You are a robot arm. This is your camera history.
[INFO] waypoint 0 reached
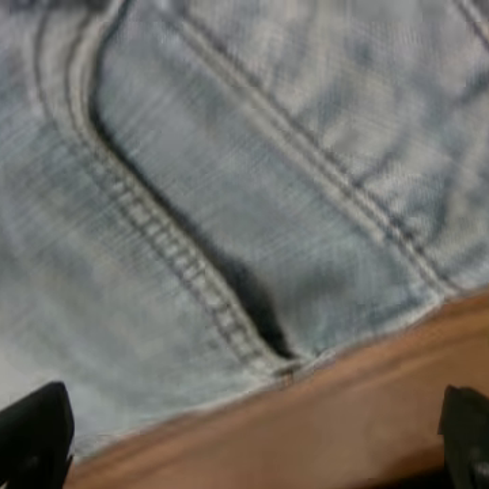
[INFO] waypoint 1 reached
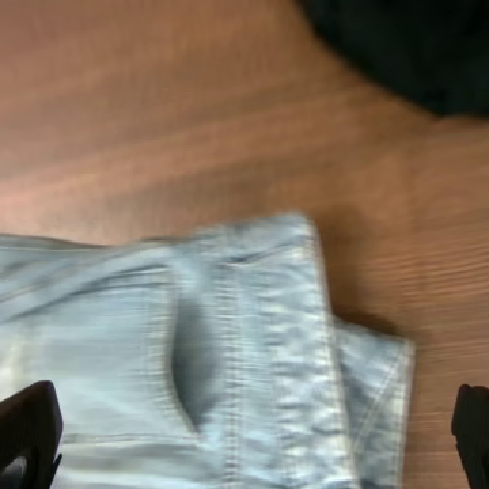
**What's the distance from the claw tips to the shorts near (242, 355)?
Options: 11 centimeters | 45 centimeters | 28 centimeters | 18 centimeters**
18 centimeters

